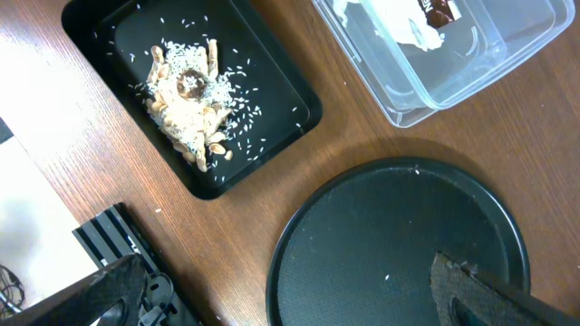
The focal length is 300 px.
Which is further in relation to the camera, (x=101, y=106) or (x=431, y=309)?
(x=431, y=309)

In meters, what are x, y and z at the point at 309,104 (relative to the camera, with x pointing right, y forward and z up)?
(0.024, 0.381, 0.077)

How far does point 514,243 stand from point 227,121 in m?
0.427

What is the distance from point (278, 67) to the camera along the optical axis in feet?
1.246

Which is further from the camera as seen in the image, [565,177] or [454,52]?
[565,177]

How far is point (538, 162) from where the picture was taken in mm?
420

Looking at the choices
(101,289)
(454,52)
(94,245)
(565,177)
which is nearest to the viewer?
(101,289)

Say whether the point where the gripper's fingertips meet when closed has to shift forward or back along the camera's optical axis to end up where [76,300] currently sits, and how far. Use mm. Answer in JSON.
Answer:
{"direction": "back", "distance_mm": 29}

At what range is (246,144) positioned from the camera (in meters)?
0.382

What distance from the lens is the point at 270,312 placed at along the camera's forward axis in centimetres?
39.1

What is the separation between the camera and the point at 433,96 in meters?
0.396

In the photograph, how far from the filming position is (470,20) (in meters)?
0.393

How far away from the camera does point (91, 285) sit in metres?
0.071

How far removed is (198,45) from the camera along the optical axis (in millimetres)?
371

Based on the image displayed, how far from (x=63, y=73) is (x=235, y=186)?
10.01 inches

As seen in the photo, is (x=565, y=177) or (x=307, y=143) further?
(x=565, y=177)

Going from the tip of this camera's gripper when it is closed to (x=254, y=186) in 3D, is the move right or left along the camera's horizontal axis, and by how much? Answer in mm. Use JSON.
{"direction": "left", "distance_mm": 48}

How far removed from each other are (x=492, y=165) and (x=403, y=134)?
0.457 ft

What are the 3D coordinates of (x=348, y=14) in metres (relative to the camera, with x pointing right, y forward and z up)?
(0.072, 0.368, 0.187)

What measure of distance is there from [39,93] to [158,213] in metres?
0.207

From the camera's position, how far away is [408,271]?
0.411 meters

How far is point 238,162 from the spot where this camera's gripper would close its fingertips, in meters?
0.297

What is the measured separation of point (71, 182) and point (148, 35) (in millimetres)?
210

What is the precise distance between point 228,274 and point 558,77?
53.9 cm

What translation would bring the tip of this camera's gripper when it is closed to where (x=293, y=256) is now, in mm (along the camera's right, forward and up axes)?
(4, 301, -91)

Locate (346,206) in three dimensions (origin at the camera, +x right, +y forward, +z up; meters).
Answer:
(0.075, 0.398, -0.058)

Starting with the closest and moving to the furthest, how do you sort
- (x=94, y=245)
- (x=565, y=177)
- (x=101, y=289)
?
(x=101, y=289) < (x=94, y=245) < (x=565, y=177)
